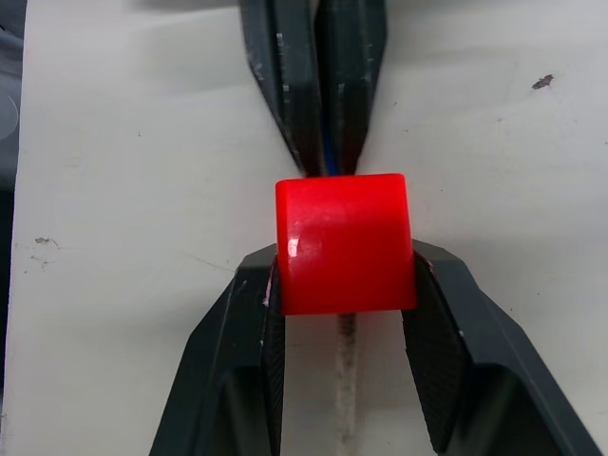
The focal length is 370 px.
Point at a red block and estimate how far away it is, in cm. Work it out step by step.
Pixel: (343, 227)
Edge pixels: (341, 177), (348, 312)
Apparent size = sqrt((348 - 341)**2 + (312 - 177)**2) = 135 px
Real size ~ 2.9 cm
Depth = focal length * real size / apparent size = 370 * 2.9 / 135 = 7.9 cm
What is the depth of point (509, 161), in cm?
10.8
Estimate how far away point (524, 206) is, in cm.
10.5
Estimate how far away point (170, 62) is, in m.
0.117
